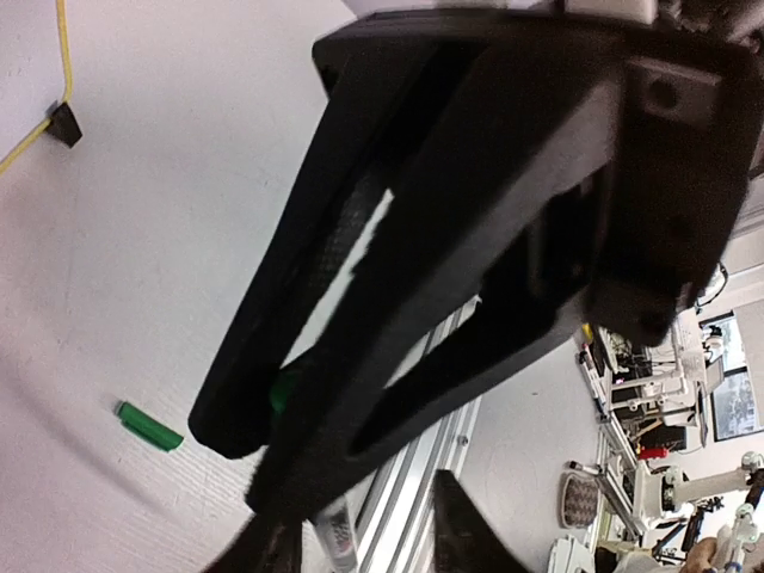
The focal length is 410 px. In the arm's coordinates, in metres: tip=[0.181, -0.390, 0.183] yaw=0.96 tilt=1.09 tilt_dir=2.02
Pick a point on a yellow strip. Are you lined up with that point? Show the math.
Yellow strip: pixel (41, 128)
Where the gripper would land, going straight down: (169, 454)
Error right in the image: about -0.138 m
Error up in the image: about 0.171 m
Image right, in the arm's axes = (cos(yaw), sin(yaw)) = (cos(0.96), sin(0.96)) = (0.574, 0.819)
Image up, in the arm's axes = (-sin(yaw), cos(yaw)) = (-0.819, 0.574)
Move = error right * image right + error up * image up = -0.138 * (0.574, 0.819) + 0.171 * (-0.819, 0.574) = (-0.219, -0.015) m
Target = tip + move = (0.181, -0.390) + (-0.219, -0.015) = (-0.038, -0.405) m
Distance to move = sqrt((-0.219)^2 + (-0.015)^2) = 0.220 m
Lined up (within 0.02 m)? 0.220 >= 0.02, so no
